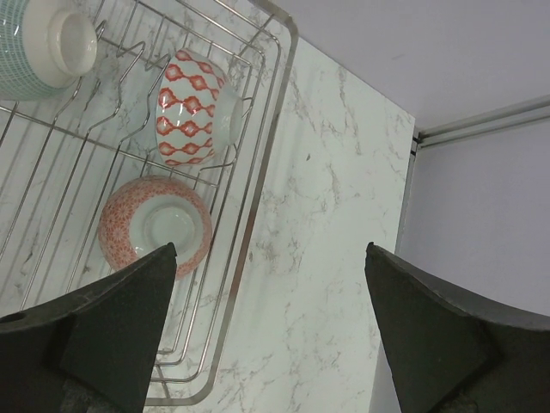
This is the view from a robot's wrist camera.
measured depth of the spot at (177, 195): 12.9 in
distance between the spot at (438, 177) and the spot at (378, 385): 15.5 in
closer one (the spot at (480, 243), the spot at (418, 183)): The spot at (480, 243)
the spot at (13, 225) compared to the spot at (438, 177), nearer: The spot at (13, 225)
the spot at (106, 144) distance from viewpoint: 14.4 in
